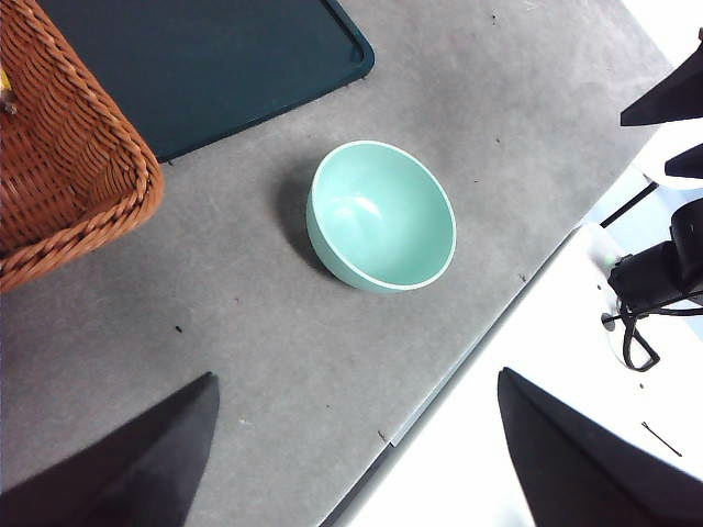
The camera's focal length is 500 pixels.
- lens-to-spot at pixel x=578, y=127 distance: 63.3 centimetres
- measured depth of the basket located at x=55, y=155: 30.8 centimetres
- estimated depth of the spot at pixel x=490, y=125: 55.2 centimetres
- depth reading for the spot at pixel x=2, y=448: 25.9 centimetres
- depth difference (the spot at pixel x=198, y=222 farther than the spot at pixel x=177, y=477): 25.3 centimetres
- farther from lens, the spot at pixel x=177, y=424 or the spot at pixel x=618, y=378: the spot at pixel x=618, y=378
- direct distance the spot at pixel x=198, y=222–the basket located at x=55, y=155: 9.3 centimetres
